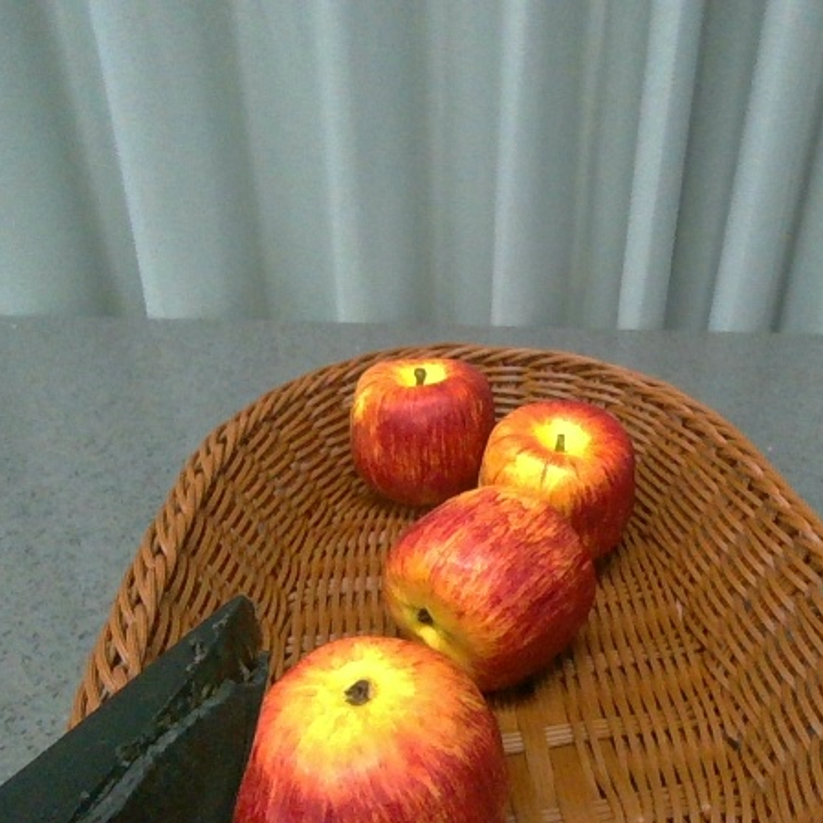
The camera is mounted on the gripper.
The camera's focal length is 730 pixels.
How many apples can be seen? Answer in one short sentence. There are four apples.
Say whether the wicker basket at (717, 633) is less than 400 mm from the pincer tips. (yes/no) Yes
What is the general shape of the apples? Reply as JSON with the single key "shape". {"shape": "round"}
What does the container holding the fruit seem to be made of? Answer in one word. Wicker
